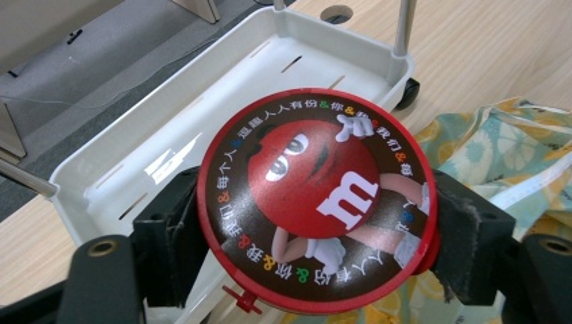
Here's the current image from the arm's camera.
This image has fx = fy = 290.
Find the depth of the round red tin near (317, 203). Report lengths in cm. Format: JSON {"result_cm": 7.8}
Looking at this photo, what's the depth of point (60, 250)? Report lengths in cm. Format: JSON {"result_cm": 33.0}
For point (132, 65) and point (325, 15), which is farther from the camera? Format: JSON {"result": "point (132, 65)"}
Of point (402, 35) and point (463, 236), which is a longer way from the camera? Format: JSON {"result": "point (402, 35)"}
Depth ordering question: point (410, 155) in front of point (417, 84) relative to the camera? Format: JSON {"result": true}
